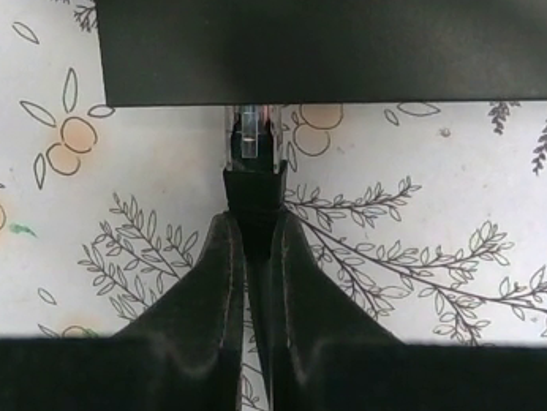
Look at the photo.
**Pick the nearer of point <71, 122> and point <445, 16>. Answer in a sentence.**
I'd say point <445, 16>.

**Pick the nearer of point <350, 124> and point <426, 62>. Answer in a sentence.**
I'd say point <426, 62>.

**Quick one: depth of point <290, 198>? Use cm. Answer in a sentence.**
I'd estimate 15.2 centimeters.

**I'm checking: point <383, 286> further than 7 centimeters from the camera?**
Yes.

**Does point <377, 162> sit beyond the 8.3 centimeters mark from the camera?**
Yes.

